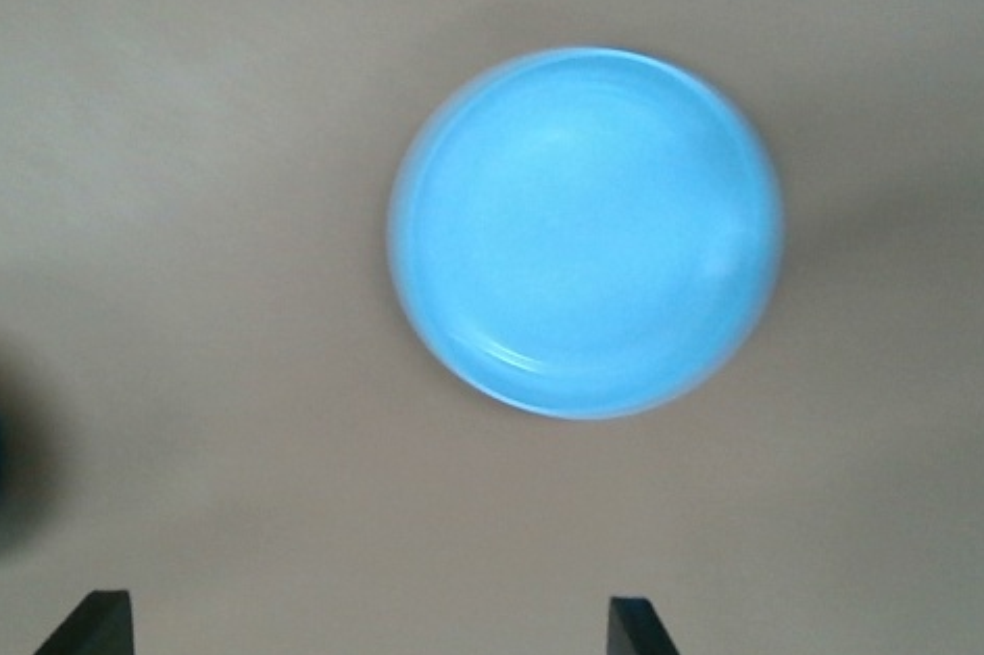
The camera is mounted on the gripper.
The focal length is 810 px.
Query: how much left or right till im lined up with the blue plate at (584,215)
Result: Something like 98 mm to the right.
Query: End effector frame, image vertical: up or down toward the blue plate at (584,215)?
Result: Direction: up.
Query: Please estimate how far the blue plate at (584,215) lies ahead of the gripper tips along its pointing axis.
Result: Roughly 290 mm.
